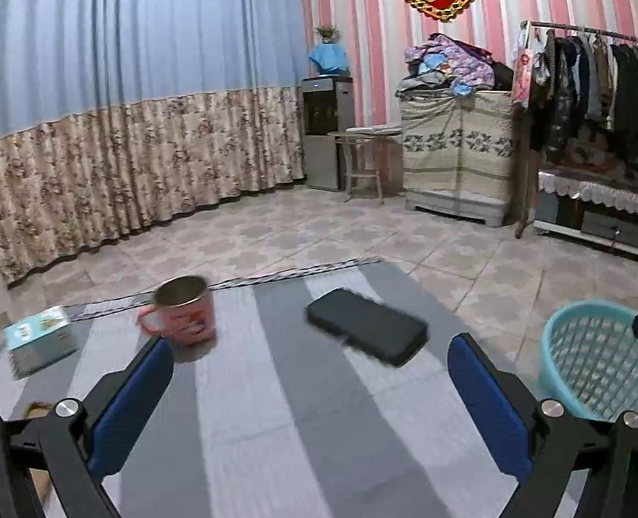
- the depth at the black phone @ <366, 326>? [feet]
- The depth is 1.4 feet.
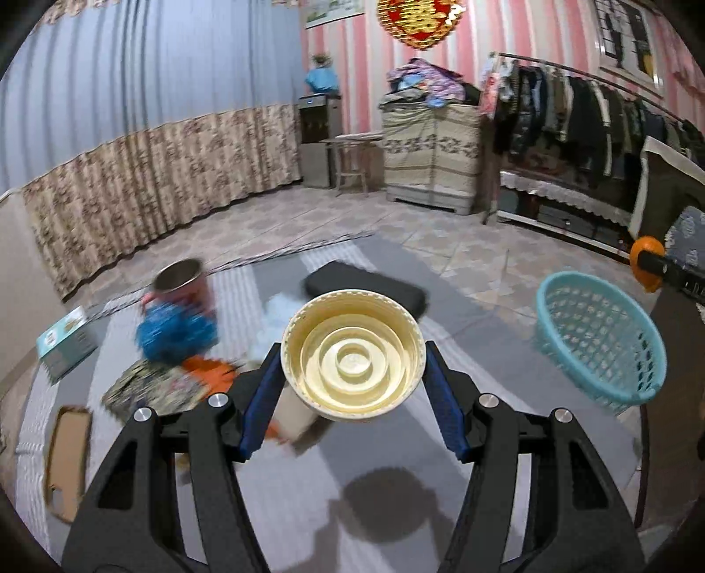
- the depth at the cream lid @ <352, 352>? [feet]
- The depth is 0.4 feet.
